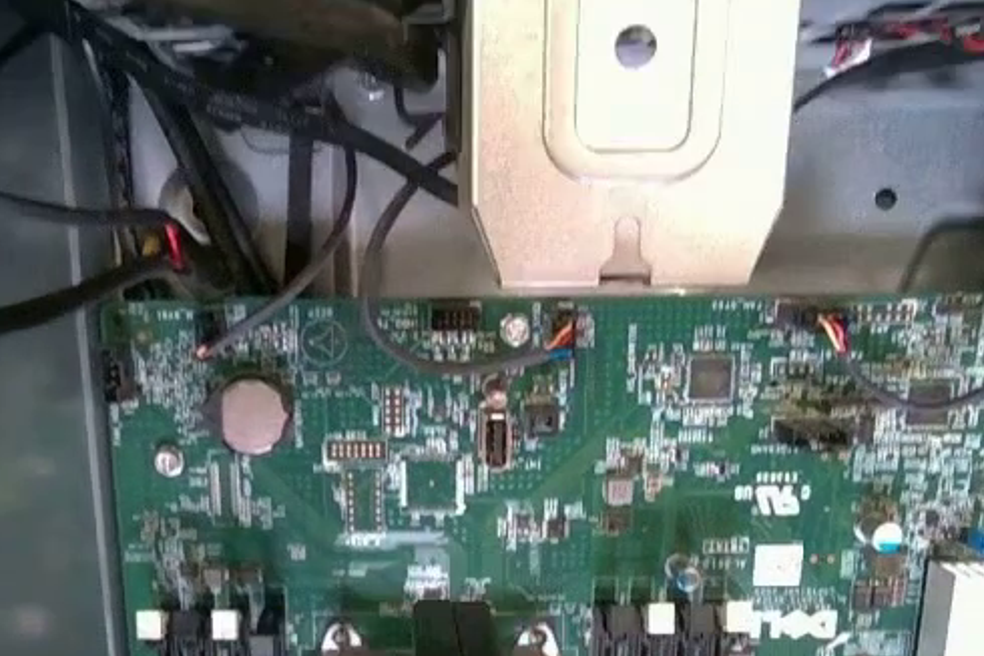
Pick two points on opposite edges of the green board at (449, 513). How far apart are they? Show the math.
Physical size ≈ 22.5 cm
Edges: (116, 483), (928, 557)
Size in the image = √((928 − 116)² + (557 − 483)²) = 815 px
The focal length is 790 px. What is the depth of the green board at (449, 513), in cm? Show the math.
Distance = focal length × physical size ÷ size in the image = 790 × 22.5 ÷ 815 = 21.8 cm
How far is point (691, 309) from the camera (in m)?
0.204
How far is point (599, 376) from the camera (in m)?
0.208
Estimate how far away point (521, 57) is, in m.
0.116
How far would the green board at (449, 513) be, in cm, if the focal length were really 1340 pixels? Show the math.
Distance = focal length × physical size ÷ size in the image = 1340 × 22.5 ÷ 815 = 37.0 cm
